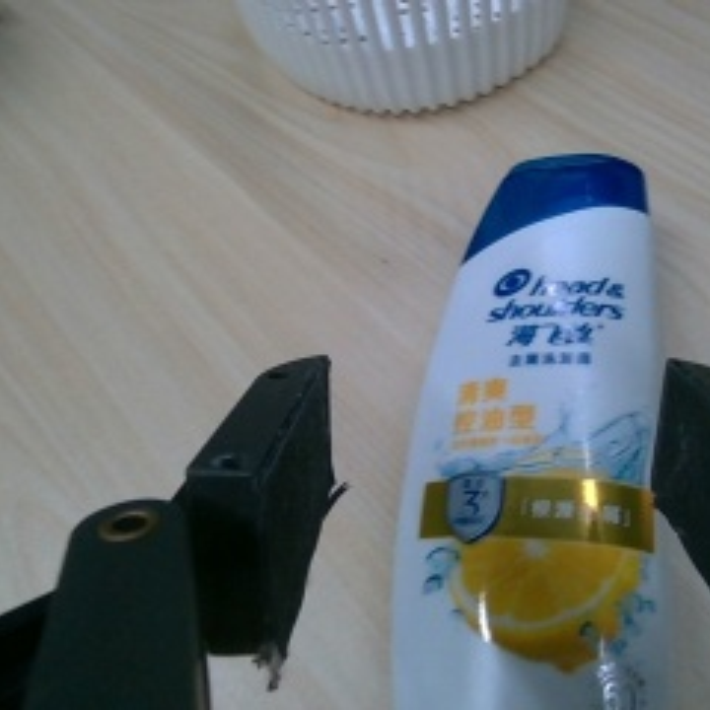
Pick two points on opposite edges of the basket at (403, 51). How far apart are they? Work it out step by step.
Real size: about 10.8 cm
Edge pixels: (270, 57), (545, 57)
Apparent size = 545 - 270 = 275 px
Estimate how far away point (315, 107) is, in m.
0.262
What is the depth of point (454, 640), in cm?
12.7
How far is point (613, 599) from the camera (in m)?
0.124
